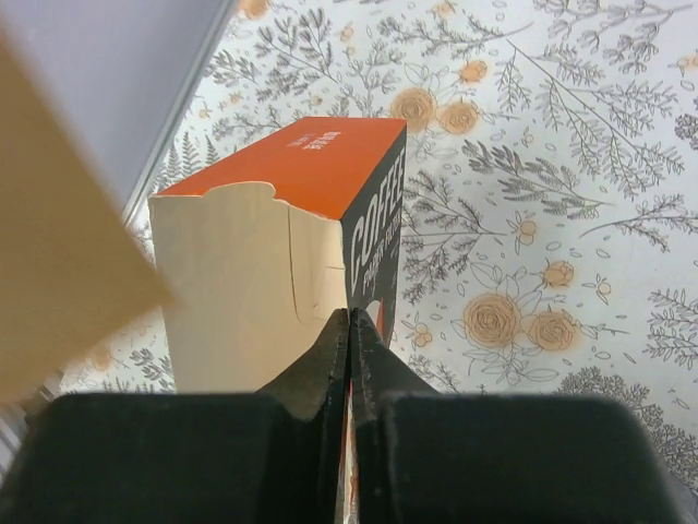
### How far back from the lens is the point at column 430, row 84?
The z-distance from the camera to the point at column 430, row 84 is 35.3 centimetres.

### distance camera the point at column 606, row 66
The picture puts the point at column 606, row 66 at a depth of 30.1 centimetres.

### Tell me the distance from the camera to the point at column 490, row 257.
The point at column 490, row 257 is at a depth of 31.4 centimetres.

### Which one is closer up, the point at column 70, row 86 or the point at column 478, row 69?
In this photo, of the point at column 70, row 86 and the point at column 478, row 69, the one closer to the camera is the point at column 478, row 69.

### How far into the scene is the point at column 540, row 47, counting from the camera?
In camera coordinates, the point at column 540, row 47 has a depth of 32.1 centimetres.

